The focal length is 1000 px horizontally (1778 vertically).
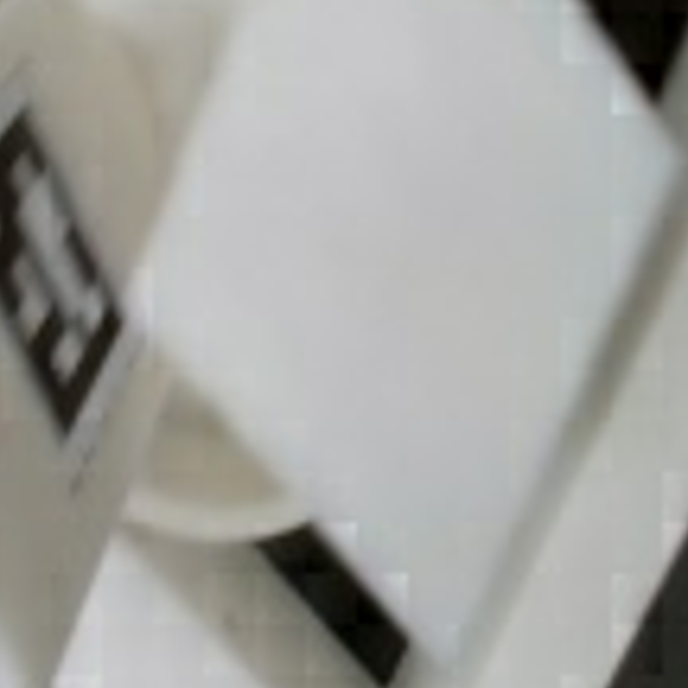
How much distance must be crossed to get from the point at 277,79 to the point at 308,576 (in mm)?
127

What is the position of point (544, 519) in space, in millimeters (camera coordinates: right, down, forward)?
(36, 17, 176)

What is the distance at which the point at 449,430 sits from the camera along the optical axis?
91 mm

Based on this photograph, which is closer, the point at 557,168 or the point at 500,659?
the point at 557,168

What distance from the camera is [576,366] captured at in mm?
91

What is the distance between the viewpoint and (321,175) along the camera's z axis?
8.7cm

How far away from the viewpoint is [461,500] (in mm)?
92

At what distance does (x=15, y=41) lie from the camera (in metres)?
0.138

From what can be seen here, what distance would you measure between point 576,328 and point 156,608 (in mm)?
101

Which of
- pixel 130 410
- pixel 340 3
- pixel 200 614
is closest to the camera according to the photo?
pixel 340 3

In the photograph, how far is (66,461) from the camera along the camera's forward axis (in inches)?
4.86

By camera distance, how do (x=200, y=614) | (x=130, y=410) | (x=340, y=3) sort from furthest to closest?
1. (x=200, y=614)
2. (x=130, y=410)
3. (x=340, y=3)

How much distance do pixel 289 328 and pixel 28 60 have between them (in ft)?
0.218

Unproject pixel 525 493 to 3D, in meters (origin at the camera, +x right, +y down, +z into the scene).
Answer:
(0.017, 0.008, 0.093)

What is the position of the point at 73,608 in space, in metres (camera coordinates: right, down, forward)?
(-0.031, 0.017, 0.117)

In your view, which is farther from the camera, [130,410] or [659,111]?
[659,111]

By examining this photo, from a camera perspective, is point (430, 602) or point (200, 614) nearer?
point (430, 602)

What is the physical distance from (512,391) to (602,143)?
0.048 ft

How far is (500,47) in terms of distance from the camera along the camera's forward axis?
0.086 m

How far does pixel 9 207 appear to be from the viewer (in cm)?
12.8

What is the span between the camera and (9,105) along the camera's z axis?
0.133 metres

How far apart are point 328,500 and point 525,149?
0.082ft
